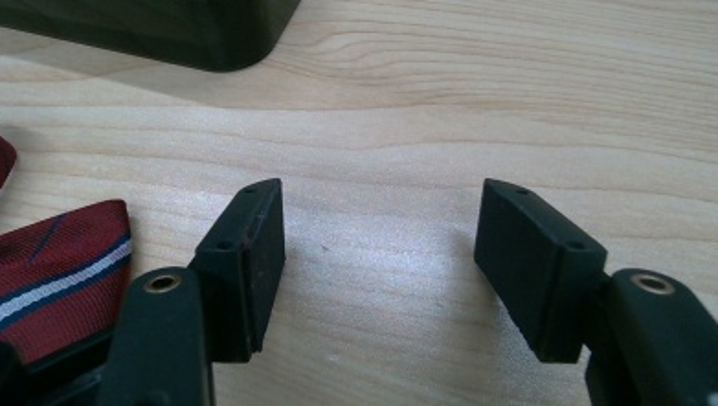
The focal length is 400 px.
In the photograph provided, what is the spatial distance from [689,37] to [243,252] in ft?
0.607

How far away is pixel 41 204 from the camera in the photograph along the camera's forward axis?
0.114m

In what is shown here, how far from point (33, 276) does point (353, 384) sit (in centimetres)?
8.0

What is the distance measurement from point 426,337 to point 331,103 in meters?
0.080

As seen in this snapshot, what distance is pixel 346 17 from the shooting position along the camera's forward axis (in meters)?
0.157

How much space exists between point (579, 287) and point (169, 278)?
68mm

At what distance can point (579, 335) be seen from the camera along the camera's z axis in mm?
70

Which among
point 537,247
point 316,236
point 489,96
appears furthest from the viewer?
point 489,96

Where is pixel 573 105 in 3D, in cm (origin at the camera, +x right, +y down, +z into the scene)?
(7.3, -3.3, 13.7)

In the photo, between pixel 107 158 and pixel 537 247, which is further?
pixel 107 158

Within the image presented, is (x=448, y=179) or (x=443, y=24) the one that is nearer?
(x=448, y=179)

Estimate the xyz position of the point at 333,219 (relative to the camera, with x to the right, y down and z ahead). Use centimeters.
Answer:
(-0.7, 0.5, 11.5)

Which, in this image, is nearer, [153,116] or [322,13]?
[153,116]

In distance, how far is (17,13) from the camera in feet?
0.462

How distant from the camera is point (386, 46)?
0.488 feet

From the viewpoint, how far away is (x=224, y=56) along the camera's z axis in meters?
0.133

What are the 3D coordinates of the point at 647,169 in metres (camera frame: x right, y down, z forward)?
(0.089, -0.010, 0.125)

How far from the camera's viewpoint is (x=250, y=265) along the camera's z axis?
0.068m

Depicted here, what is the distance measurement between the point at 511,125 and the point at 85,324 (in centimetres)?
13.2

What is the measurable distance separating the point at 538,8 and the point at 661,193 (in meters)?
0.088

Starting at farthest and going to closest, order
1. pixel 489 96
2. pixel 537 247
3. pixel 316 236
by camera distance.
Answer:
pixel 489 96, pixel 316 236, pixel 537 247

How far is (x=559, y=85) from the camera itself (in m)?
0.142

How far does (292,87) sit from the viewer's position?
138mm
